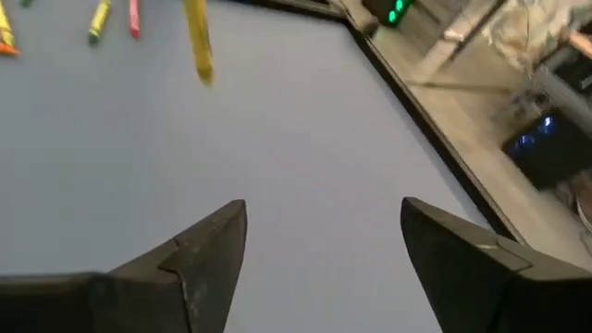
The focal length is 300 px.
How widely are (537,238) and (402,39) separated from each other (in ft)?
7.618

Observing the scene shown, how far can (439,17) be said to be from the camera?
3.132m

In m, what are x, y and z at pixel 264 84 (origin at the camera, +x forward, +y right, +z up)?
(0.396, -0.041, 0.106)

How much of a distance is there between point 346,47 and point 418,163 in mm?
269

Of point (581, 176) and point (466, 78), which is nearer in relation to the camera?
point (581, 176)

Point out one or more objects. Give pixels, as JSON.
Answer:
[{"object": "held crayon", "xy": [196, 38]}]

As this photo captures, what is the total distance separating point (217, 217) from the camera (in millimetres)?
88

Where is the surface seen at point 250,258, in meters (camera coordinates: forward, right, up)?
(0.247, -0.037, -0.077)

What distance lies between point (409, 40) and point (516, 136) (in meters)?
1.532

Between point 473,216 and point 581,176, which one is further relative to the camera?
point 581,176

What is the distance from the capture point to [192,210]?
0.831 ft

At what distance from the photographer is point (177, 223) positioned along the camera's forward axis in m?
0.242

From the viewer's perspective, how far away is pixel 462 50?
365.4cm

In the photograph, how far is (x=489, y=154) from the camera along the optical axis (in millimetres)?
2402

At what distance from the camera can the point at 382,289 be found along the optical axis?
0.905 feet

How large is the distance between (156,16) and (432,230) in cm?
44.3

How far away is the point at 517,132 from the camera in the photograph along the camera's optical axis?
254.9 cm
